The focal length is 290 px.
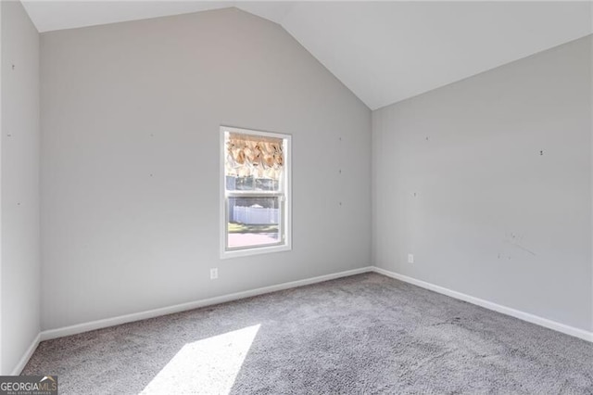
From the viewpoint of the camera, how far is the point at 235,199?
137 inches

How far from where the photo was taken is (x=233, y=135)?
3.42m

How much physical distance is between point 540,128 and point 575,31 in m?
0.79

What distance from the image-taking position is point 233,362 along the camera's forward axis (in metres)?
2.16

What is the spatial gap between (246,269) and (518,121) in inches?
129

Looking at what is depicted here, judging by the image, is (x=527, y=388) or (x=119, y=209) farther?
(x=119, y=209)

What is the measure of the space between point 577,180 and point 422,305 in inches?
71.7

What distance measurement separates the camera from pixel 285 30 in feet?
12.2

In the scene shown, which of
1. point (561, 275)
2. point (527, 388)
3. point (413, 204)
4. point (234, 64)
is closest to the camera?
point (527, 388)

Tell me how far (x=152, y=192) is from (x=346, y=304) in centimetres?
237

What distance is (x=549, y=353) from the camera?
226 cm

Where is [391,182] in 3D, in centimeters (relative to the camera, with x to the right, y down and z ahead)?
(139, -22, 429)

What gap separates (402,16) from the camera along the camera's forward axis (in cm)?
289

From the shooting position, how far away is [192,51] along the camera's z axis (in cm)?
310

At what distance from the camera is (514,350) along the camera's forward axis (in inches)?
90.4

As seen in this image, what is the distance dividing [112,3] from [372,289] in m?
3.92

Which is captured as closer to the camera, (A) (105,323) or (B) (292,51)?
(A) (105,323)

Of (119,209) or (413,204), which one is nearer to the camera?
(119,209)

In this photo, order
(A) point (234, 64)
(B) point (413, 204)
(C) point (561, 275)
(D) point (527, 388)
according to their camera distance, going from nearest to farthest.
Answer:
(D) point (527, 388), (C) point (561, 275), (A) point (234, 64), (B) point (413, 204)

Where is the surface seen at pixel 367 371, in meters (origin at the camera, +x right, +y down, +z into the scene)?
(0.49, 1.21, 2.04)

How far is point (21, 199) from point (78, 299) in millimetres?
1029

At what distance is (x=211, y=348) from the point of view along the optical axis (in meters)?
2.35

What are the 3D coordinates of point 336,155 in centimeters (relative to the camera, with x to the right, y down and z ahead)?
(58, -61, 422)
